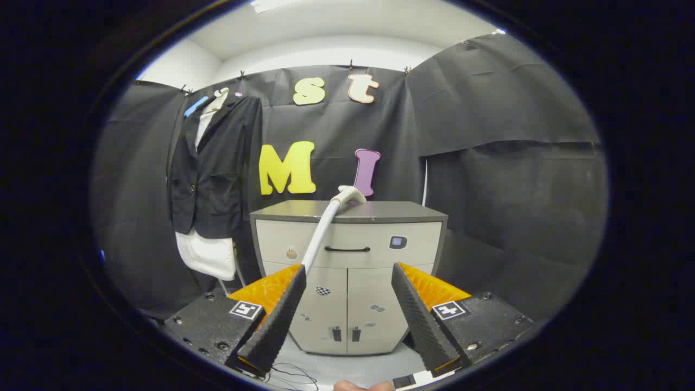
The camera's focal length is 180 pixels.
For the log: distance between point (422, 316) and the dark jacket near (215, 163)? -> 66.4cm
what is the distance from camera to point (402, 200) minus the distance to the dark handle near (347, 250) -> 55.7cm
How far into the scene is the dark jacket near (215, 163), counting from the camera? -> 44.5cm
